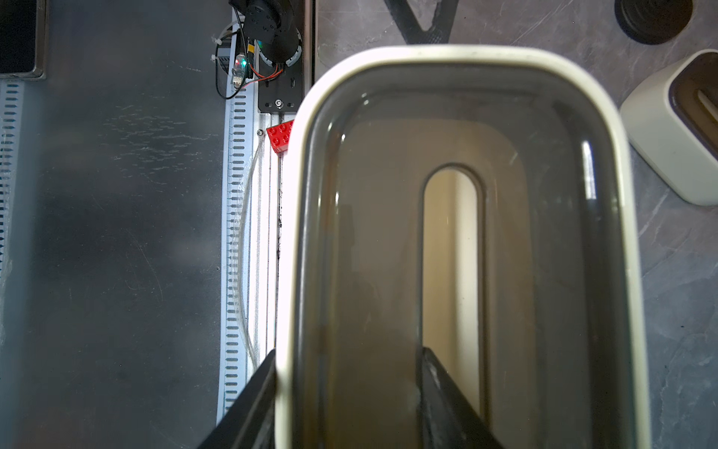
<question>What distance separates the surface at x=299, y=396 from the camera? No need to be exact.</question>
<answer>81 millimeters</answer>
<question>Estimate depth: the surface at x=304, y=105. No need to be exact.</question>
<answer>89 millimeters</answer>
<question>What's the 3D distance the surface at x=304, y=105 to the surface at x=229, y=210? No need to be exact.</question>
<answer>353 millimeters</answer>
